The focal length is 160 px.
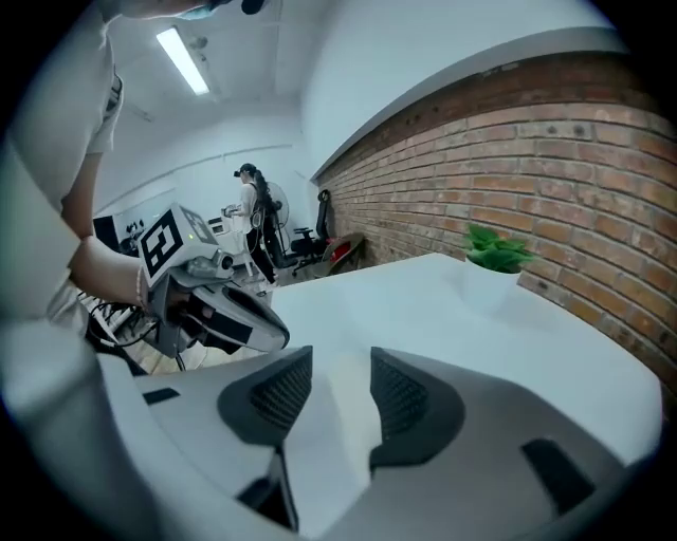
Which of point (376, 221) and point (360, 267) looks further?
point (360, 267)

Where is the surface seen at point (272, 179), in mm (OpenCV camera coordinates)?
(-1230, -1637, 2496)

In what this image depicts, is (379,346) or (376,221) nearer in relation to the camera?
(379,346)

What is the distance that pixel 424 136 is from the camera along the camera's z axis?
0.577 meters

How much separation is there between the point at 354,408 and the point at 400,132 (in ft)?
3.695

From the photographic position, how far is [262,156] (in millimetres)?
2299

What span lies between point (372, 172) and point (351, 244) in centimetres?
72.7

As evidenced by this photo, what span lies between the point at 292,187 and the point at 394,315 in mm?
3019

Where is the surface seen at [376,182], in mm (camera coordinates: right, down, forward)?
(254, -646, 1066)

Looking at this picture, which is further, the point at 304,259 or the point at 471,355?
the point at 304,259

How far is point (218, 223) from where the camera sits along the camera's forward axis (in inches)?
85.58

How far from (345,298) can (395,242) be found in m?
0.795

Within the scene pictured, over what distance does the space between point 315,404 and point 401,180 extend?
3.371ft

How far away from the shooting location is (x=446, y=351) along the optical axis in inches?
7.69

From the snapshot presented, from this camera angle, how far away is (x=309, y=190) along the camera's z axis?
8.881ft

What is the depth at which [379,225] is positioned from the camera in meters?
1.166

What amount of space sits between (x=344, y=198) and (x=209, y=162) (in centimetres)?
264.0

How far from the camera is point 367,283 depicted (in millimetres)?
408

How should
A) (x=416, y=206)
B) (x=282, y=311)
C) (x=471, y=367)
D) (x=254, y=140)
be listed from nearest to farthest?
(x=471, y=367) < (x=282, y=311) < (x=416, y=206) < (x=254, y=140)

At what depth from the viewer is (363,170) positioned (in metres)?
1.173

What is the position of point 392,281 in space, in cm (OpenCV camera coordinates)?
(13.5, 2.9, 40.6)

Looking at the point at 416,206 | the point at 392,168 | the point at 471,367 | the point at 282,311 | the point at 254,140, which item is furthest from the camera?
the point at 254,140

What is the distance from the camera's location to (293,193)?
2695 millimetres
